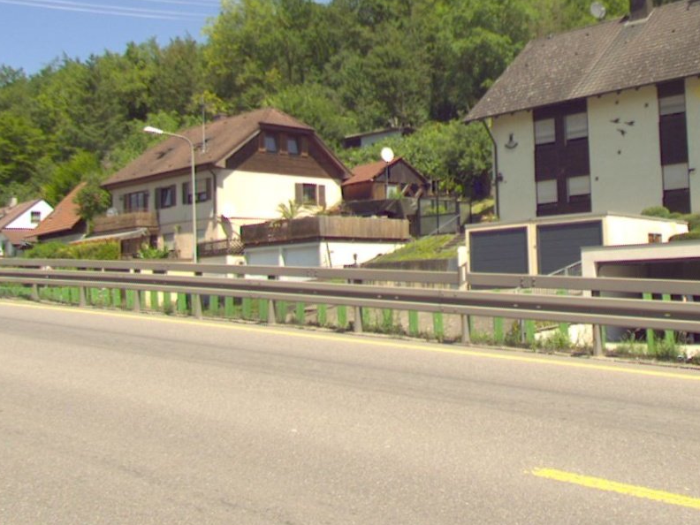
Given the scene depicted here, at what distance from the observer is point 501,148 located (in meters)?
42.0

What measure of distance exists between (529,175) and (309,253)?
35.7ft

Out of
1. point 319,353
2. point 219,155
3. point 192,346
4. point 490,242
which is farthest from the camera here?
point 219,155

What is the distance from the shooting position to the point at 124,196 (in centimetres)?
5623

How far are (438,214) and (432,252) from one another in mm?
3294

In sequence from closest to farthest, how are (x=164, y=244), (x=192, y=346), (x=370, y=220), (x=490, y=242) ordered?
(x=192, y=346) < (x=490, y=242) < (x=370, y=220) < (x=164, y=244)

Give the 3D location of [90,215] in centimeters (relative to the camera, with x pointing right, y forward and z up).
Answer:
(-1743, 6108, 321)

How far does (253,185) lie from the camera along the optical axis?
165ft

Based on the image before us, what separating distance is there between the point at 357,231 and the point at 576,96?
11754 mm

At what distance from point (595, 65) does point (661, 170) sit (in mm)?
6816

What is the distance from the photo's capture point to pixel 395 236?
142ft

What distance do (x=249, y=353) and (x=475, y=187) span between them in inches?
1709

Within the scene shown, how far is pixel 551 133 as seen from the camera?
1570 inches

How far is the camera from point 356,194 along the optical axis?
5350 cm

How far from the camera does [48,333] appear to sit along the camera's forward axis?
1377cm

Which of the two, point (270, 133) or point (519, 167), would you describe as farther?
point (270, 133)

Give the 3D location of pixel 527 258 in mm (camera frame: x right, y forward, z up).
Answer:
(6304, 30880, 149)

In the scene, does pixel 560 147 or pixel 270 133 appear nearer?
pixel 560 147

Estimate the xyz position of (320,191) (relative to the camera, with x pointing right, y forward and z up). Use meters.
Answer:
(-1.73, 53.42, 4.21)

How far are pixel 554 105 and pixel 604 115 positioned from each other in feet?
7.44

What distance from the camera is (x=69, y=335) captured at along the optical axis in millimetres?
13583

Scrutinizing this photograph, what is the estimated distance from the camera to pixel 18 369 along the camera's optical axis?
10299 mm

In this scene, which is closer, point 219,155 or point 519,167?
point 519,167
